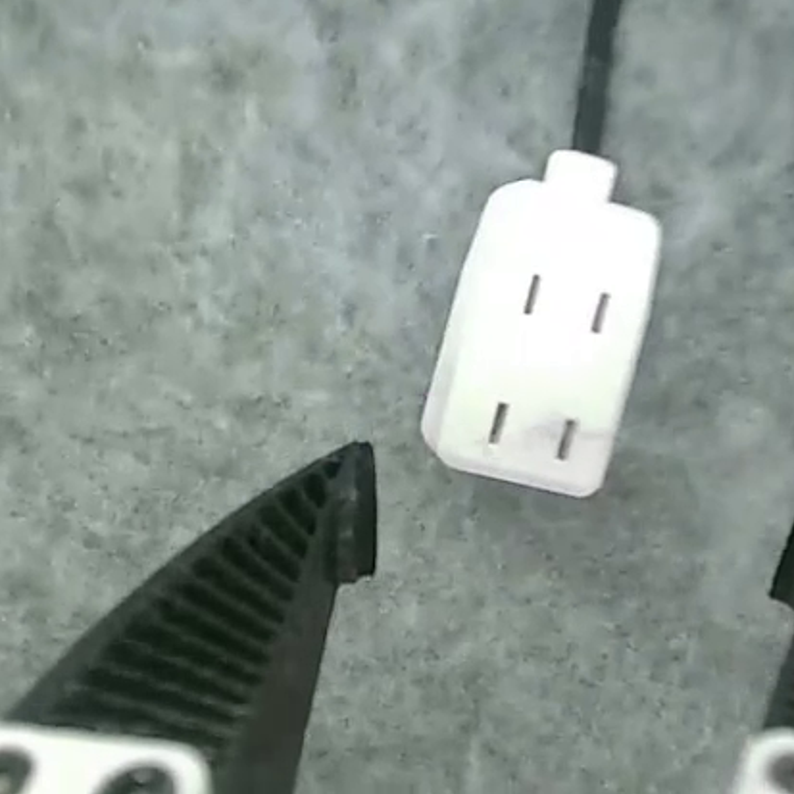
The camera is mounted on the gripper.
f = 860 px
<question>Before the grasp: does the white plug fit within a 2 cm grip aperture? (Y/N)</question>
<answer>N</answer>
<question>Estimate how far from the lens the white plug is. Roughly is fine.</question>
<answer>roughly 14 cm</answer>
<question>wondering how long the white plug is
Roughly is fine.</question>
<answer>roughly 6 cm</answer>
